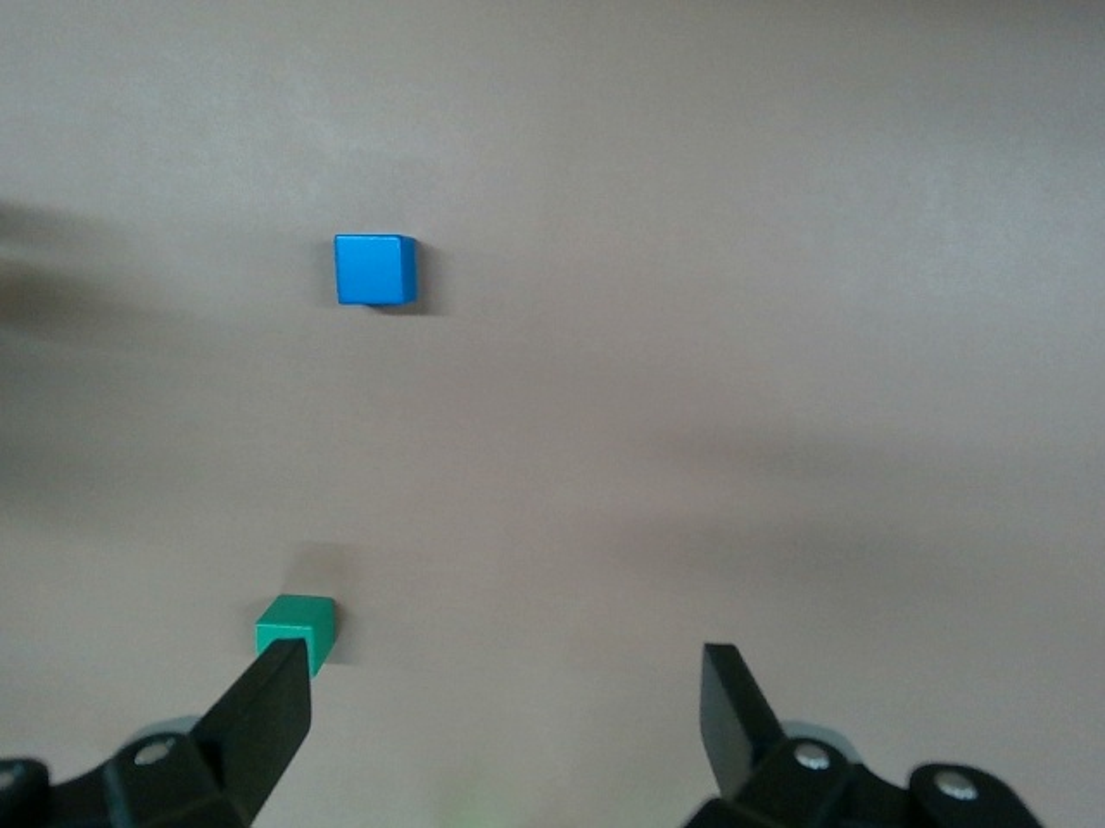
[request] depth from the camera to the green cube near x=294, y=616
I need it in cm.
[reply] approx. 56.3 cm
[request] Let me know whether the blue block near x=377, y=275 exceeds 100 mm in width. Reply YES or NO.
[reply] NO
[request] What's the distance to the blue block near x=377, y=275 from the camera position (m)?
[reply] approx. 0.481 m
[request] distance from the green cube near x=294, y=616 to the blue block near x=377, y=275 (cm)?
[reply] approx. 29.9 cm
